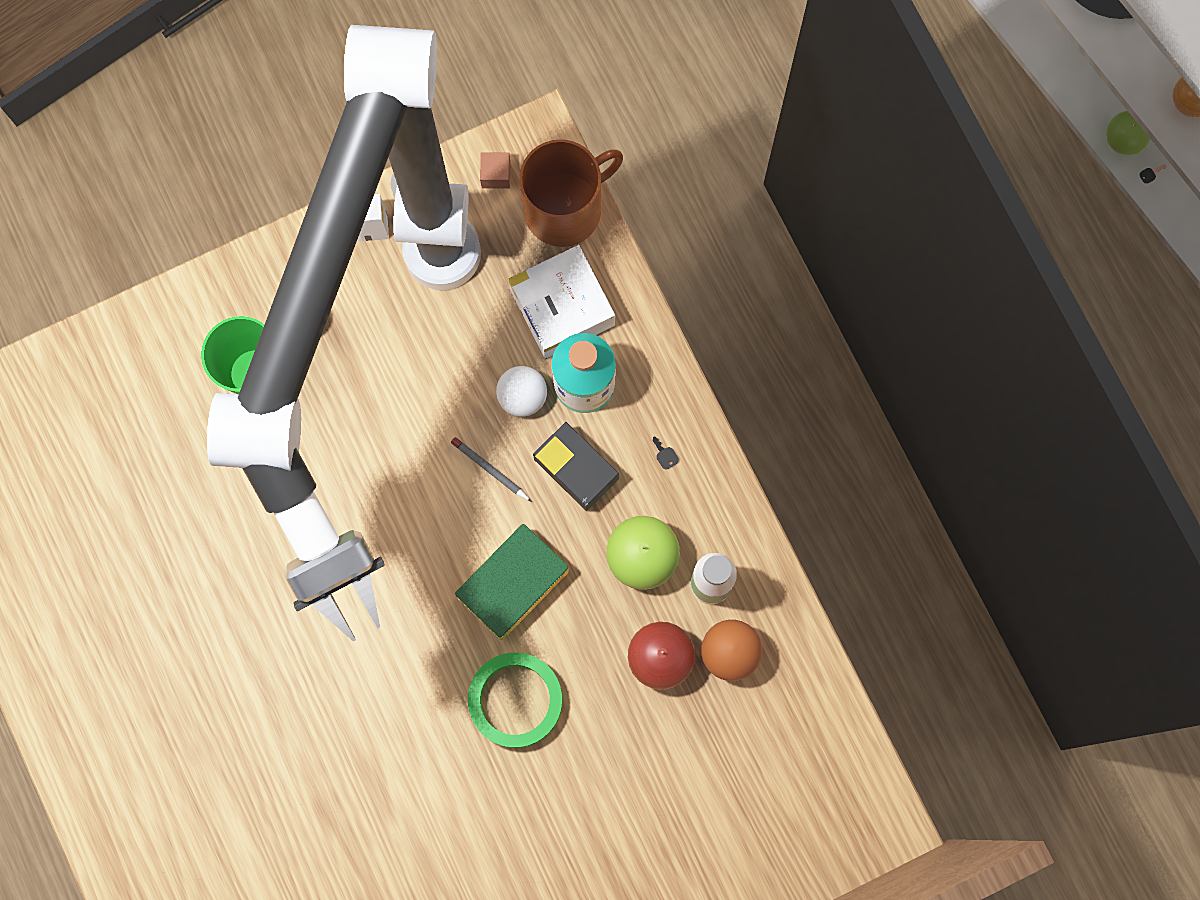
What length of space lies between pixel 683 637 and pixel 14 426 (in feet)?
2.598

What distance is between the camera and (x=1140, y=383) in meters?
3.222

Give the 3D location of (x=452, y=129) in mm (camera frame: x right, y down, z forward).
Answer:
(-235, -512, 3301)

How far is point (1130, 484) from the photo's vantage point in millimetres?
2226

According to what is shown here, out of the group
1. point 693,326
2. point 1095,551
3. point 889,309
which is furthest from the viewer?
point 693,326

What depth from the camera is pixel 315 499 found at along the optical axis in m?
1.880

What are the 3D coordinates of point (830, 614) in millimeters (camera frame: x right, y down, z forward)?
(352, 251, 3158)

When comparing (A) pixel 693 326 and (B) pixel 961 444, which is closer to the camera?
(B) pixel 961 444

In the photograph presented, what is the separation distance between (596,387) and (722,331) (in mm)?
1031

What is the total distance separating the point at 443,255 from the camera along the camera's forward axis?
2287mm

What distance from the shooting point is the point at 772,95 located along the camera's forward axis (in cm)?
331.0

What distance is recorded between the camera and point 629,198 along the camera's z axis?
3279 millimetres

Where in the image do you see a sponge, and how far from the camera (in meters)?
[512, 581], 2.263 meters

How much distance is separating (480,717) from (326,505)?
297 mm

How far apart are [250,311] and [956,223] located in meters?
0.818

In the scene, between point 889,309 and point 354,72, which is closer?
point 354,72

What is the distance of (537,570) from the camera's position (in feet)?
7.431

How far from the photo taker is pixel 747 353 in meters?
3.233
